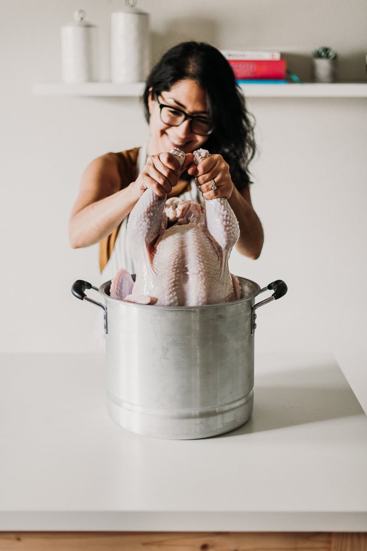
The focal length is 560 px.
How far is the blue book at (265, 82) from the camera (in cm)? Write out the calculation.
Edges: (237, 82), (287, 81)
Actual size ≈ 18.5 cm
Apparent size = √((287 − 237)² + (82 − 81)²) = 50 px
Depth = focal length × actual size / apparent size = 560 × 18.5 / 50 = 207.2 cm
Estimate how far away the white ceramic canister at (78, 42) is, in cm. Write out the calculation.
Edges: (79, 9), (78, 83)
Actual size ≈ 27.4 cm
Apparent size = √((79 − 78)² + (83 − 9)²) = 74 px
Depth = focal length × actual size / apparent size = 560 × 27.4 / 74 = 207.4 cm
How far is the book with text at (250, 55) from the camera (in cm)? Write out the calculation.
Edges: (223, 55), (281, 55)
Actual size ≈ 21.0 cm
Apparent size = 281 − 223 = 58 px
Depth = focal length × actual size / apparent size = 560 × 21.0 / 58 = 202.8 cm
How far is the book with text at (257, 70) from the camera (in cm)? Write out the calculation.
Edges: (232, 69), (286, 69)
Actual size ≈ 20.1 cm
Apparent size = 286 − 232 = 54 px
Depth = focal length × actual size / apparent size = 560 × 20.1 / 54 = 208.4 cm
